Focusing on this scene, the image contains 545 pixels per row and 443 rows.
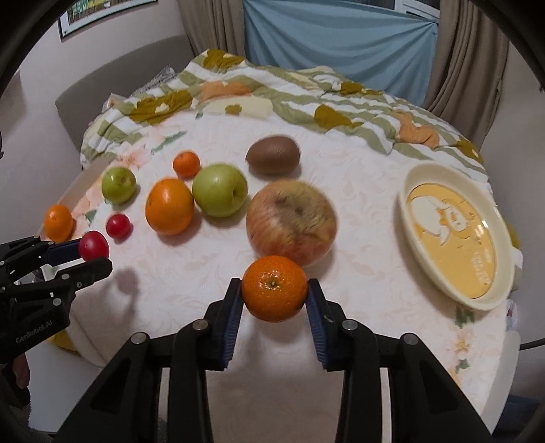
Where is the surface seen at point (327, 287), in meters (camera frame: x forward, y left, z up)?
(0.168, -0.046, -0.046)

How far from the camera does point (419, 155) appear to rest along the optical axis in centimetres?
56.4

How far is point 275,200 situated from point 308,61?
5.001ft

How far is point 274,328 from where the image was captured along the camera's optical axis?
152 millimetres

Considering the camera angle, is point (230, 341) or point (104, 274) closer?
point (230, 341)

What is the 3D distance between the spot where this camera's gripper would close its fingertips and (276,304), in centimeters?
2.9

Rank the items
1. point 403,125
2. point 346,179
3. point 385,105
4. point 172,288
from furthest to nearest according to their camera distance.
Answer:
point 385,105, point 403,125, point 346,179, point 172,288

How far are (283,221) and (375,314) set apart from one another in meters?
0.111

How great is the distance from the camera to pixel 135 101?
701 mm

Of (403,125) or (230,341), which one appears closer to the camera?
(230,341)

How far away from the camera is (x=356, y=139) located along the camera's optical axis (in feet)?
1.599

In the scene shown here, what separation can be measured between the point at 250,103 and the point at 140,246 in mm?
678

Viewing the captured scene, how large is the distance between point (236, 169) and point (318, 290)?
0.139m

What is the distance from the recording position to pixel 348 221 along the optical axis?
0.202m

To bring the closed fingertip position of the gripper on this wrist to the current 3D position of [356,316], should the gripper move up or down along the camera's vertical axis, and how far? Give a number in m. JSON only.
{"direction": "down", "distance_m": 0.032}

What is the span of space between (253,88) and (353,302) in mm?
925

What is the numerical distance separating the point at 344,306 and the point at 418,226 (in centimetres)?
12.3

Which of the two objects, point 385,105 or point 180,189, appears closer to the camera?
point 180,189

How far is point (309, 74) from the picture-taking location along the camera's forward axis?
89.0 cm

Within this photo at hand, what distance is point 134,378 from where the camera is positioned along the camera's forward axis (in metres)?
0.042

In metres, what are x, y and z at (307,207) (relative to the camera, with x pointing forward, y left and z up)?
(0.143, -0.024, 0.018)

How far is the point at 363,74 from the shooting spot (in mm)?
993

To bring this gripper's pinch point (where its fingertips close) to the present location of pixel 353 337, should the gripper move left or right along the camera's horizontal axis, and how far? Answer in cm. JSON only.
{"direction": "right", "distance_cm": 2.9}

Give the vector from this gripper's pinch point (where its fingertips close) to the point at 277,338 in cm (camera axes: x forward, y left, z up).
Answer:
(1.8, -0.2, -4.5)

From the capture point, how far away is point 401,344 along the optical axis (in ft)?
0.200

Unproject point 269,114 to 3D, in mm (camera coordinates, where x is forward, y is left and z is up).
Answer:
(652, 12, 415)

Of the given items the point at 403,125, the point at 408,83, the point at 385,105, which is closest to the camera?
the point at 403,125
